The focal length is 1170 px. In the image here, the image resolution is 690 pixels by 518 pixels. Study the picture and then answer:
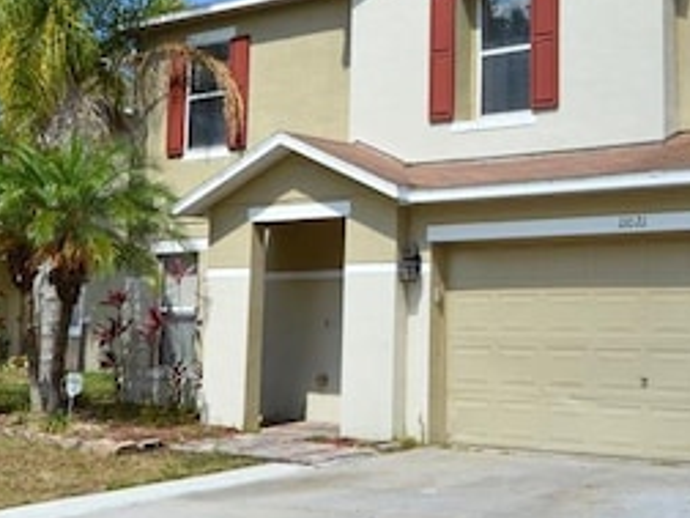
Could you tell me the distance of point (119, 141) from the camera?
18.5m

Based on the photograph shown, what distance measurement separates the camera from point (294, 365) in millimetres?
17252

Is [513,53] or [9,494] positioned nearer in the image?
[9,494]

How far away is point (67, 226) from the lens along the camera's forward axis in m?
15.5

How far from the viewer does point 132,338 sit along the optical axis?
18.7m

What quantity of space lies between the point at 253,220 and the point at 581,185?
497 centimetres

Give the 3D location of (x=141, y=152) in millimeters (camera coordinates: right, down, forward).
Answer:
(-3109, -1686, 19015)

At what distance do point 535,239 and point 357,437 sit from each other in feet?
10.7

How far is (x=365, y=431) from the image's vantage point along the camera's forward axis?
1447cm

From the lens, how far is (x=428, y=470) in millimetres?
12447

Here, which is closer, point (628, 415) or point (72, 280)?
point (628, 415)

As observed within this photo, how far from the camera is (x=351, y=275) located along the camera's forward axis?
48.2 feet

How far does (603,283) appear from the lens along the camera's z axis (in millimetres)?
12912

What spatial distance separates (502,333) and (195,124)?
724cm

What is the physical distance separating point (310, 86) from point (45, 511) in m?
8.17

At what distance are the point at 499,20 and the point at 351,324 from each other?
4.30 metres

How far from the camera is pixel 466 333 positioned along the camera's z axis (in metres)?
14.2

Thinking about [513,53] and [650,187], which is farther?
[513,53]

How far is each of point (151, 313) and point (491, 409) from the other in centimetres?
653

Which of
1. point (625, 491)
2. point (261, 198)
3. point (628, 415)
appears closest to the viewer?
point (625, 491)

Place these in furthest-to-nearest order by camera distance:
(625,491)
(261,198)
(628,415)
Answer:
(261,198) > (628,415) > (625,491)

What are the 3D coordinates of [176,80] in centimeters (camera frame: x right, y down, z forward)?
(-260, -281, 1903)

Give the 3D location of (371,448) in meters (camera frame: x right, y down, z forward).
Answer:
(0.33, 2.17, 13.98)
